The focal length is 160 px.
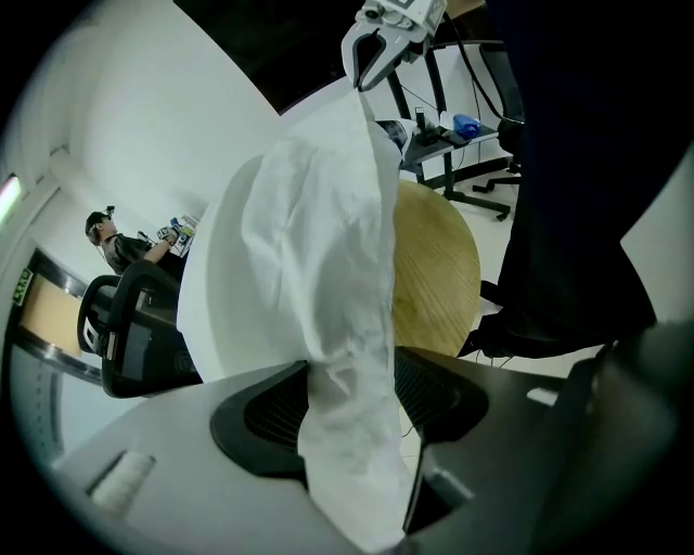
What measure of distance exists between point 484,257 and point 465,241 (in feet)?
2.727

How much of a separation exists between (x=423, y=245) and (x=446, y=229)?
5.4 cm

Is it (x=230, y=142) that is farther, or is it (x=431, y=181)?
(x=431, y=181)

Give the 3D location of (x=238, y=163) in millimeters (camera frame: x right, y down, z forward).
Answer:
(-782, -765, 882)

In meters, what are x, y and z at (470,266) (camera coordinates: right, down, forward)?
(0.184, -0.010, 0.219)

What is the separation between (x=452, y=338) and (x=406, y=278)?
11.6 centimetres

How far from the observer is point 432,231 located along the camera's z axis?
0.914 ft

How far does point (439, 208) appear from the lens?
292 mm

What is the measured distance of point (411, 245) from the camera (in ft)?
0.934

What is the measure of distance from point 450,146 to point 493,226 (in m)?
0.657

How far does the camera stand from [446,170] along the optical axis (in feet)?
2.852

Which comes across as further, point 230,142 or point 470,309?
point 230,142

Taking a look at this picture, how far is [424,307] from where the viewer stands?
226 millimetres

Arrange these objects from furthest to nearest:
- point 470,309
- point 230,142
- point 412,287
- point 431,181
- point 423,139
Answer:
point 431,181 → point 230,142 → point 423,139 → point 412,287 → point 470,309

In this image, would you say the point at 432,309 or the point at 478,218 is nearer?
the point at 432,309

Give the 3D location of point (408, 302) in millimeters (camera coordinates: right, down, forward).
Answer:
(89, 47, 241)

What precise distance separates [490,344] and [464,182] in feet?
4.064

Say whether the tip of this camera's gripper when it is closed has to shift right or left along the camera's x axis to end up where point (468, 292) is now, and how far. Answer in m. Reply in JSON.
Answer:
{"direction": "right", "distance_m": 0.163}

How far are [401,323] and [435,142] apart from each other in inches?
30.35

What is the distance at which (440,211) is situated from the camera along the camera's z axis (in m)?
0.287

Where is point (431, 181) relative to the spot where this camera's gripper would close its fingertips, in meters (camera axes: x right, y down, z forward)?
(0.633, -0.778, 1.017)

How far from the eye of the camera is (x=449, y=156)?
2.536 ft

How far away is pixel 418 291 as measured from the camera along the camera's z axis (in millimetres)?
242

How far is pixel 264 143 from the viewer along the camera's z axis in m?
0.819

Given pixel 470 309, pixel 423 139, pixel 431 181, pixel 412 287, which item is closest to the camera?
pixel 470 309

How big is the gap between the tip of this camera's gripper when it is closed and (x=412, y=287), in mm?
168
